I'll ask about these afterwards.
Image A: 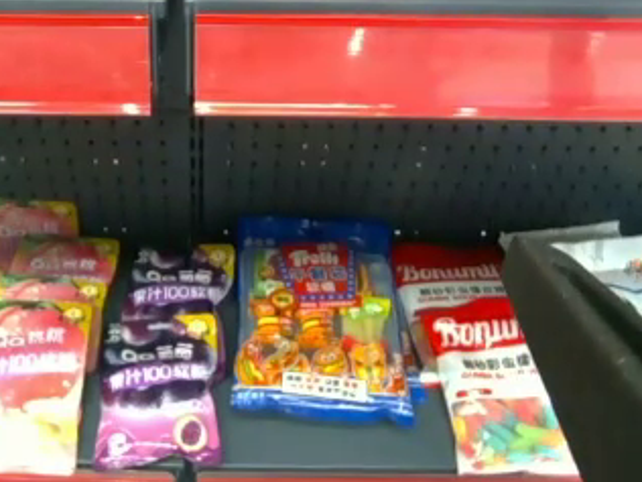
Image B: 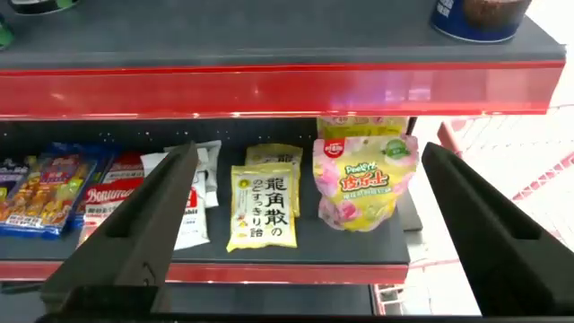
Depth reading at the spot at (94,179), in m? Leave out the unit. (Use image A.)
0.673
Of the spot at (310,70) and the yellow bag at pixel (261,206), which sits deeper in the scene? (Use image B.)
yellow bag at pixel (261,206)
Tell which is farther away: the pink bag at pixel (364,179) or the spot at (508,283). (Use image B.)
pink bag at pixel (364,179)
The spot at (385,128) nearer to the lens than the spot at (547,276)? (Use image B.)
no
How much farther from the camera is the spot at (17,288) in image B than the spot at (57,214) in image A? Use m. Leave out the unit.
0.212
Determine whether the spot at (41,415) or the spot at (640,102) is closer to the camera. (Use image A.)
spot at (640,102)
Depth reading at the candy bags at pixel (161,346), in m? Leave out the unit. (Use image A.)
0.614
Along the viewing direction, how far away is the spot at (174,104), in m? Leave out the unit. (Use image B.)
0.232
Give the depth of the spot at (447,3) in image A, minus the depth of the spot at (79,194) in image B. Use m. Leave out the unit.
-0.342
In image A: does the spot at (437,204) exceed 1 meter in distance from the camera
no
